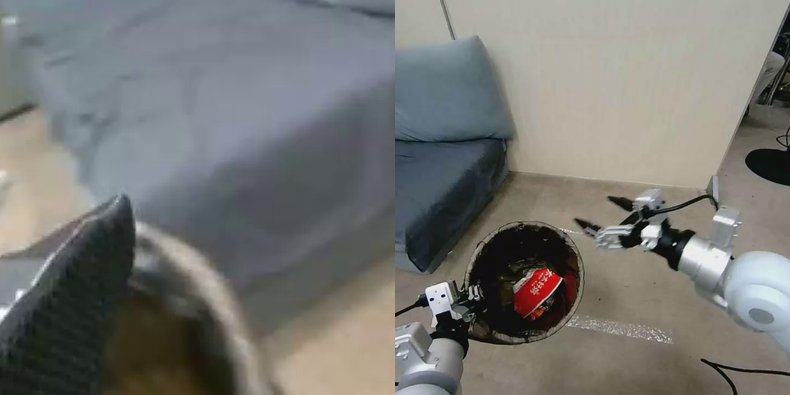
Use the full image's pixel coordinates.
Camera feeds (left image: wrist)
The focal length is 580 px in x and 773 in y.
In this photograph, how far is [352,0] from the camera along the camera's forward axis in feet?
3.848

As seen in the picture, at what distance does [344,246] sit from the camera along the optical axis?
100.4 cm

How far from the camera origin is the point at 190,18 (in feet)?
4.663

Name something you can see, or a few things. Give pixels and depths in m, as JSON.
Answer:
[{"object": "sofa", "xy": [261, 104], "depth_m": 0.974}]

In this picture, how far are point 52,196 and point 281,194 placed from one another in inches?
36.81

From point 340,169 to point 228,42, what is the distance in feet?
1.364

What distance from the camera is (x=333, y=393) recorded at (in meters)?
0.882

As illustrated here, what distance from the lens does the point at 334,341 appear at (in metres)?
0.955

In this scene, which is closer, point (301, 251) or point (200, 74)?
point (301, 251)

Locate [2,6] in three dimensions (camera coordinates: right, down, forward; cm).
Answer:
(-62.3, -47.5, 212.9)

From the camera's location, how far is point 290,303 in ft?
3.293

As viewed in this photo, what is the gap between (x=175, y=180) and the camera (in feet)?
2.893

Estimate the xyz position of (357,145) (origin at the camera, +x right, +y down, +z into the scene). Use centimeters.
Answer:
(26.2, -6.5, 92.6)

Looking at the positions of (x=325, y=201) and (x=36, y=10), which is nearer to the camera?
(x=325, y=201)

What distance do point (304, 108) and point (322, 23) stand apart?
1.060ft

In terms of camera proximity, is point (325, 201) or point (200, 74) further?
point (200, 74)

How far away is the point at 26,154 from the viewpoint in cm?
194.7

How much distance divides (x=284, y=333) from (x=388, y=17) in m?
0.518
